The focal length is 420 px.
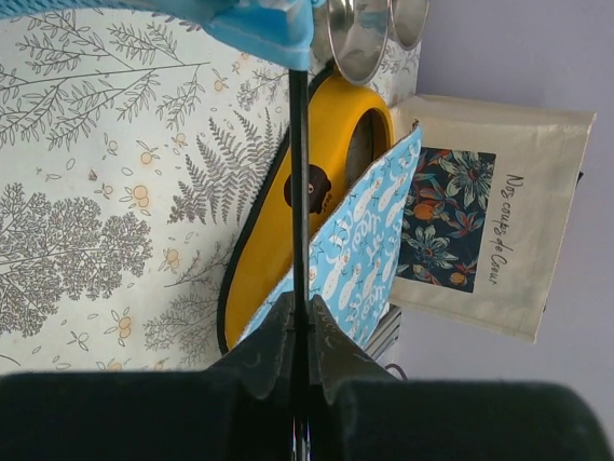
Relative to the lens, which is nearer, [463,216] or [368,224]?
[368,224]

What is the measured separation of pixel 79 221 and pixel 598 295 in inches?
30.66

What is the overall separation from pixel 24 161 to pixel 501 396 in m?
0.26

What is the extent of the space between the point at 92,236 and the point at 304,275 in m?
0.20

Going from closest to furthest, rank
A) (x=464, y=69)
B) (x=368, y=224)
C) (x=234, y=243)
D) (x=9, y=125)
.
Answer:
(x=9, y=125) → (x=234, y=243) → (x=368, y=224) → (x=464, y=69)

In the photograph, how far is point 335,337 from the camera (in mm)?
97

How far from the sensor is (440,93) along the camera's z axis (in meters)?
0.75

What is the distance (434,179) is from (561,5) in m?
0.32

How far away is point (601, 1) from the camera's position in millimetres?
607

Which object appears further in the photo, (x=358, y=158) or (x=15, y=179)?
(x=358, y=158)

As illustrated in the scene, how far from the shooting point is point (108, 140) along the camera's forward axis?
0.875 ft

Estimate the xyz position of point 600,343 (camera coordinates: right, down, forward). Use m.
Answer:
(0.511, 0.197, 0.719)

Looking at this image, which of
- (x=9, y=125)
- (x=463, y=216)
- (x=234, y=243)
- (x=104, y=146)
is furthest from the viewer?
(x=463, y=216)

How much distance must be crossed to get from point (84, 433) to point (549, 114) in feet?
2.13

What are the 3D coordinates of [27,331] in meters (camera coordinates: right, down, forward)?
(-0.166, 0.060, 0.245)

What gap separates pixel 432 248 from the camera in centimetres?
67.9

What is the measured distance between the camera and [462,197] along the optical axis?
24.63 inches

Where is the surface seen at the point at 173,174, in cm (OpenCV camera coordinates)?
(-10.0, -4.2, 31.5)

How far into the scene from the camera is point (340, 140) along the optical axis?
433 mm

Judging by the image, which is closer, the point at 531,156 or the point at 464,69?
the point at 531,156

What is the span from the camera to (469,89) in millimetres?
723

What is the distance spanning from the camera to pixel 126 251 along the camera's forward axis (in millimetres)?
294

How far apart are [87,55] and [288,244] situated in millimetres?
219
